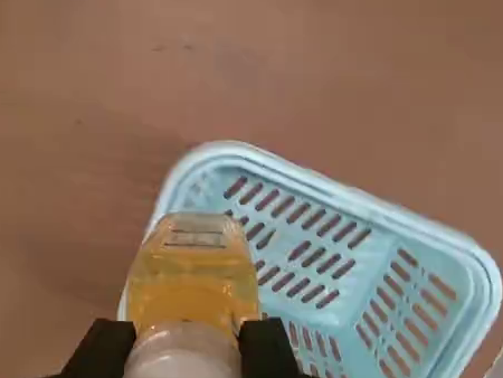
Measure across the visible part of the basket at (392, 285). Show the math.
Actual span ~ 33.0 cm
Opposite edges: (169, 176), (473, 355)
Span in the image = sqrt((473 - 169)**2 + (355 - 176)**2) = 353 px
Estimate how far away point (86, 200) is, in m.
0.563
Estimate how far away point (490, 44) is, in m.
0.508
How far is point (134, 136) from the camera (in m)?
0.542
